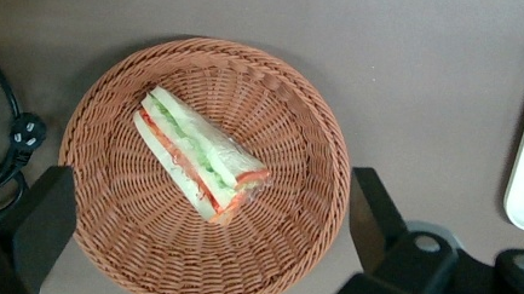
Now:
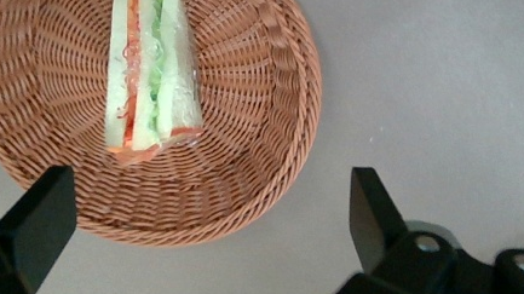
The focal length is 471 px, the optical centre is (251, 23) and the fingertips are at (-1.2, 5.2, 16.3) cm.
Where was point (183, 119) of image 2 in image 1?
[239, 168]
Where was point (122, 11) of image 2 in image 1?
[154, 140]
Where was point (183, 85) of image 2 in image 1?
[222, 149]
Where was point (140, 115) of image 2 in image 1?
[211, 187]
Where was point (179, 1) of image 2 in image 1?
[181, 105]
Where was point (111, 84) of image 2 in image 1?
[180, 184]
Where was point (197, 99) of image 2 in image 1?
[245, 153]
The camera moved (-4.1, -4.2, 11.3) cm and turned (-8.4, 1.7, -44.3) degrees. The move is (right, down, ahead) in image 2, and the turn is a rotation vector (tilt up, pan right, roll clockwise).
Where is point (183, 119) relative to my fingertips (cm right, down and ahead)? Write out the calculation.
In image 1: (239, 168)
Lens distortion: small
Without the rotation = (239, 168) rotated by (8.4, -1.7, 44.3) degrees = (156, 49)
Parallax in y = 49 - 119 = -70 px
Pixels from centre = 49 - 23 = 26 px
Depth = (focal length * move down - pixels from centre * move ahead) / parallax = (471 * (-4.2) - 26 * 11.3) / (-70) = (-1978.2 - 293.8) / (-70) = -2272 / (-70) = 32.5 cm
Right of the camera = (x - centre x) * depth / focal length = (183 - 251) * 32.5 / 471 = -4.7 cm
Down from the camera = (y - centre y) * depth / focal length = (119 - 23) * 32.5 / 471 = 6.6 cm
From the fingertips = (right, down, depth) - fingertips = (-4.7, 6.6, 32.5) - (-1.2, 5.2, 16.3) = (-3.5, 1.4, 16.2) cm
Between the fingers? no
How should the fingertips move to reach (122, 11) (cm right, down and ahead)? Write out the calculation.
In image 1: (154, 140)
Lens distortion: small
Without the rotation = (154, 140) rotated by (8.4, -1.7, 44.3) degrees = (113, -29)
Parallax in y = -29 - 11 = -40 px
Pixels from centre = -29 - 23 = -52 px
Depth = (focal length * move down - pixels from centre * move ahead) / parallax = (471 * (-4.2) - (-52) * 11.3) / (-40) = (-1978.2 - (-587.6)) / (-40) = -1390.6 / (-40) = 34.8 cm
Right of the camera = (x - centre x) * depth / focal length = (122 - 251) * 34.8 / 471 = -9.5 cm
Down from the camera = (y - centre y) * depth / focal length = (11 - 23) * 34.8 / 471 = -0.9 cm
From the fingertips = (right, down, depth) - fingertips = (-9.5, -0.9, 34.8) - (-1.2, 5.2, 16.3) = (-8.3, -6.1, 18.5) cm
Between the fingers? no
